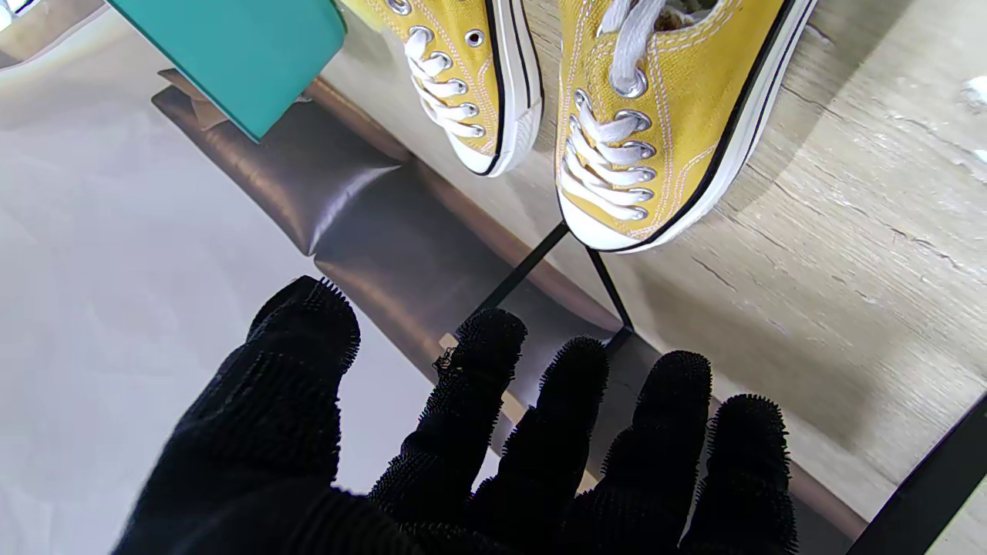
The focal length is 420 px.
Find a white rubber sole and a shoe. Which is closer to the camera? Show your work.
White rubber sole: at (591, 232), depth ≈ 23.4 cm
Shoe: at (464, 35), depth ≈ 20.0 cm
Compare the depths: 20.0 < 23.4
Closer to the camera: shoe
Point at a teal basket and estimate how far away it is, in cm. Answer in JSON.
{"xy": [251, 47], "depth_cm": 38.2}
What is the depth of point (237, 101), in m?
0.401
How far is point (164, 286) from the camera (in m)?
0.608
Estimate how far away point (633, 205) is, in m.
0.189
